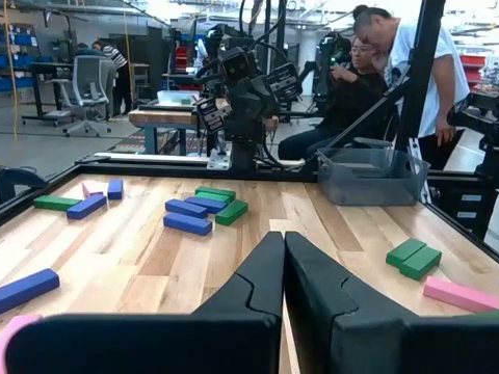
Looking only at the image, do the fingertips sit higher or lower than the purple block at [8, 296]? In the image, the fingertips appear higher than the purple block at [8, 296].
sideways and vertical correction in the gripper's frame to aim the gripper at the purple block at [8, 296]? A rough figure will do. Shift 0.26 meters to the left and 0.16 meters down.
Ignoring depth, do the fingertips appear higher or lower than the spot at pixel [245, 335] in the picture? The fingertips are higher in the picture.
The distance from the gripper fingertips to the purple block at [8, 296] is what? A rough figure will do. I'd put it at 0.36 meters.
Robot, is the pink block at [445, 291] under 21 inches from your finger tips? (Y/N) Y
